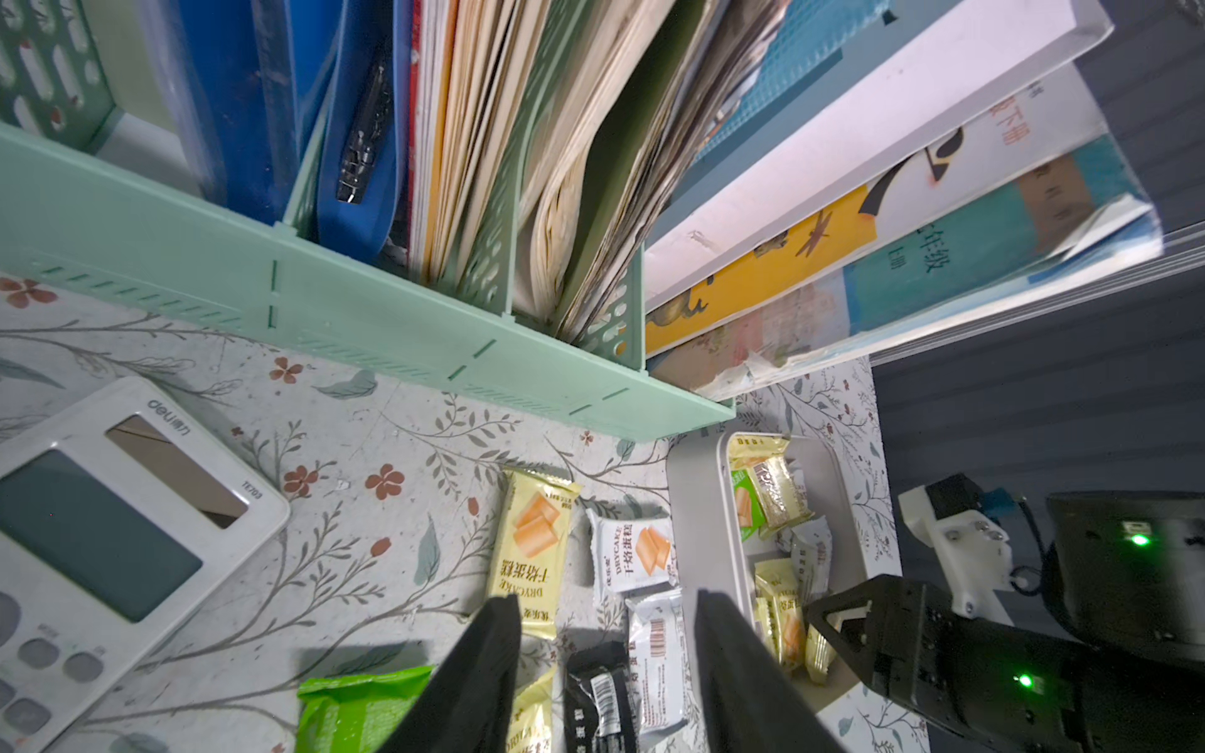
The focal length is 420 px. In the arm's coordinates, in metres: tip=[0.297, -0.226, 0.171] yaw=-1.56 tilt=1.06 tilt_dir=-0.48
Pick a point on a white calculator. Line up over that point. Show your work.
White calculator: at (135, 511)
Where the gripper would land: (395, 591)
Offset right in the picture ≈ -0.098 m
Offset up in the picture ≈ 0.027 m
Picture right, in the arm's axes = (cos(yaw), sin(yaw)) = (cos(-1.56), sin(-1.56)) = (0.011, -1.000)
Picture up, in the arm's axes = (-sin(yaw), cos(yaw)) = (1.000, 0.011)
Move = offset right × picture right + offset up × picture up = -0.098 × (0.011, -1.000) + 0.027 × (1.000, 0.011) = (0.026, 0.098) m
Goal = tip + move = (0.297, -0.226) + (0.026, 0.098) = (0.323, -0.128) m
Length of the move = √(0.026² + 0.098²) = 0.101 m
Lined up before the move (within 0.02 m)? 0.101 ≥ 0.02, so no
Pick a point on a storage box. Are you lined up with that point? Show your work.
Storage box: at (717, 560)
Where the gripper would land: (395, 591)
Offset right in the picture ≈ 0.200 m
Offset up in the picture ≈ 0.015 m
Picture right, in the arm's axes = (cos(yaw), sin(yaw)) = (cos(-1.56), sin(-1.56)) = (0.011, -1.000)
Picture up, in the arm's axes = (-sin(yaw), cos(yaw)) = (1.000, 0.011)
Move = offset right × picture right + offset up × picture up = 0.200 × (0.011, -1.000) + 0.015 × (1.000, 0.011) = (0.017, -0.200) m
Goal = tip + move = (0.297, -0.226) + (0.017, -0.200) = (0.314, -0.426) m
Length of the move = √(0.017² + (-0.200)²) = 0.201 m
Lined up (within 0.02 m)? 0.201 ≥ 0.02, so no
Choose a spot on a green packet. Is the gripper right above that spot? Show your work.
Green packet: at (358, 707)
Where the gripper would land: (395, 591)
Offset right in the picture ≈ -0.010 m
Offset up in the picture ≈ -0.040 m
Picture right, in the arm's axes = (cos(yaw), sin(yaw)) = (cos(-1.56), sin(-1.56)) = (0.011, -1.000)
Picture up, in the arm's axes = (-sin(yaw), cos(yaw)) = (1.000, 0.011)
Move = offset right × picture right + offset up × picture up = -0.010 × (0.011, -1.000) + (-0.040) × (1.000, 0.011) = (-0.040, 0.010) m
Goal = tip + move = (0.297, -0.226) + (-0.040, 0.010) = (0.257, -0.216) m
Length of the move = √((-0.040)² + 0.010²) = 0.041 m
Lined up (within 0.02 m)? 0.041 ≥ 0.02, so no
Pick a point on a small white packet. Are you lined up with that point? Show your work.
Small white packet: at (654, 613)
Where the gripper would land: (395, 591)
Offset right in the picture ≈ 0.163 m
Offset up in the picture ≈ -0.016 m
Picture right, in the arm's axes = (cos(yaw), sin(yaw)) = (cos(-1.56), sin(-1.56)) = (0.011, -1.000)
Picture up, in the arm's axes = (-sin(yaw), cos(yaw)) = (1.000, 0.011)
Move = offset right × picture right + offset up × picture up = 0.163 × (0.011, -1.000) + (-0.016) × (1.000, 0.011) = (-0.014, -0.163) m
Goal = tip + move = (0.297, -0.226) + (-0.014, -0.163) = (0.283, -0.389) m
Length of the move = √((-0.014)² + (-0.163)²) = 0.164 m
Lined up (within 0.02 m)? 0.164 ≥ 0.02, so no
